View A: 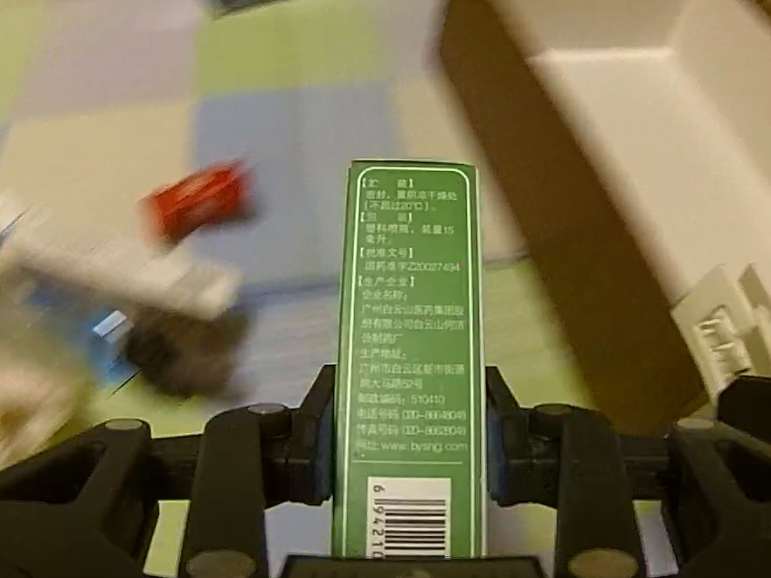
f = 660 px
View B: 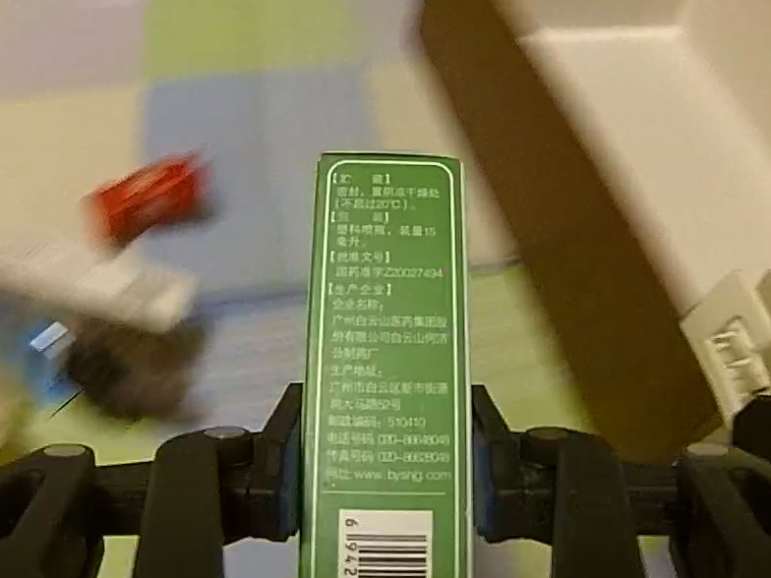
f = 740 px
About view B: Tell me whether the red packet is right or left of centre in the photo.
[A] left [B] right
[A] left
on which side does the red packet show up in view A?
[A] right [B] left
[B] left
